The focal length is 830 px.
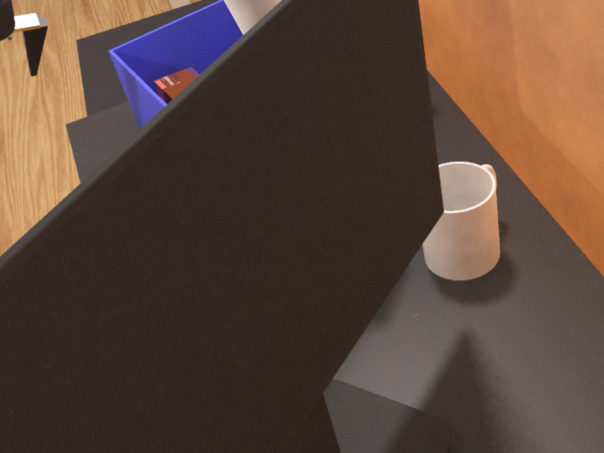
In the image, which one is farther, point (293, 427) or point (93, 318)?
point (293, 427)

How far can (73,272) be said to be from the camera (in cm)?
45.2

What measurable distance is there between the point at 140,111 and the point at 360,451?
2.147ft

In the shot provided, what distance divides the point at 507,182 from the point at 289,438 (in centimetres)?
54.0

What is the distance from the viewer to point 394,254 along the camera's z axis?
31.53 inches

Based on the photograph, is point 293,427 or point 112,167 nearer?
point 112,167

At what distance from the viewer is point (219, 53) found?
1.34 metres

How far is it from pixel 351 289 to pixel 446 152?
489 mm

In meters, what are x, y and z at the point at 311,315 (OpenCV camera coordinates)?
(0.008, 0.074, 0.689)

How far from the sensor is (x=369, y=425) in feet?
2.79

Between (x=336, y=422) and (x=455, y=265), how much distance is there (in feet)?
0.79

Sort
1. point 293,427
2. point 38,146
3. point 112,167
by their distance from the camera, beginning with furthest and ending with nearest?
1. point 38,146
2. point 293,427
3. point 112,167

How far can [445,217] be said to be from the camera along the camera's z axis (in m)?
0.93

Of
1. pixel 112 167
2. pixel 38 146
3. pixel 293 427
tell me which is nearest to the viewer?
pixel 112 167

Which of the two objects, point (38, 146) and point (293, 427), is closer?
point (293, 427)

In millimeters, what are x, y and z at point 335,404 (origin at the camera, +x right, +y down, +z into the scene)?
(35, 188, 877)

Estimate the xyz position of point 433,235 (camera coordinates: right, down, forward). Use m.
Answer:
(0.151, 0.010, 0.956)

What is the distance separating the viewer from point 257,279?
1.994ft

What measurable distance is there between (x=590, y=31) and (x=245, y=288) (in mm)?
656

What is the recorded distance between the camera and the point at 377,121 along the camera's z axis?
2.337 ft

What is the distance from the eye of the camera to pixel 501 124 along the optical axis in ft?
4.74

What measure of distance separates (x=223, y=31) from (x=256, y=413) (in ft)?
2.68

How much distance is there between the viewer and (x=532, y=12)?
1.18 metres
